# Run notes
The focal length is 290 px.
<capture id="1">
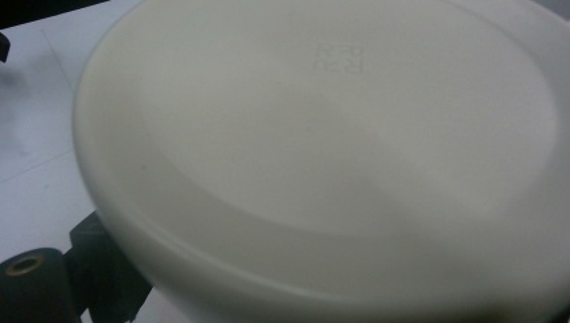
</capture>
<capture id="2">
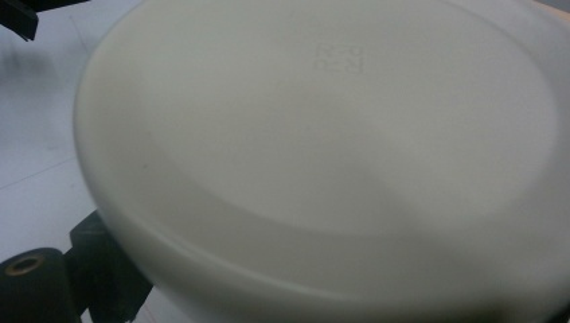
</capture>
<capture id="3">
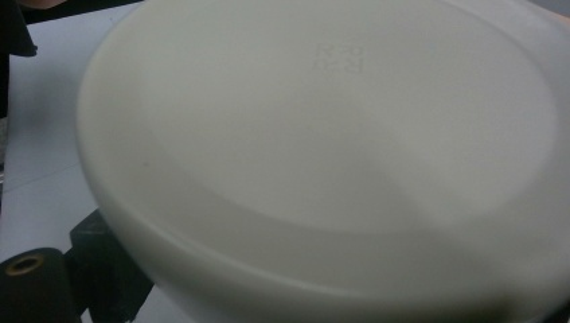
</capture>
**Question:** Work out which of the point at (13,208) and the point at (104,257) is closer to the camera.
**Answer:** The point at (104,257)

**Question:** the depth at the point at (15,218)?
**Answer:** 187 millimeters

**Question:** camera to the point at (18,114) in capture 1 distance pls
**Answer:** 256 millimeters

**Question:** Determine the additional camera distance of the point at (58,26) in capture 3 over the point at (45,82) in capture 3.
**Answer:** 60 millimeters

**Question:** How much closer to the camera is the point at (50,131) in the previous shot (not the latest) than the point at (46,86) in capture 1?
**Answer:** 53 millimeters

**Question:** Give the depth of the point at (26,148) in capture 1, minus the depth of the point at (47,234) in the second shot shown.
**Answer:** 56 millimeters

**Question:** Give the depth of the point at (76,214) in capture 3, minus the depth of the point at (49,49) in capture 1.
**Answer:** -128 millimeters

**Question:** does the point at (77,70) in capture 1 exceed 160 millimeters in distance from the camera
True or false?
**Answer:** True

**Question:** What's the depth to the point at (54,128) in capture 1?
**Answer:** 244 millimeters

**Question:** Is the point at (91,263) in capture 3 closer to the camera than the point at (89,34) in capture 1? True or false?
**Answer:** True

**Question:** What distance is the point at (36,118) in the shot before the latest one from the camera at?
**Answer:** 235 millimeters

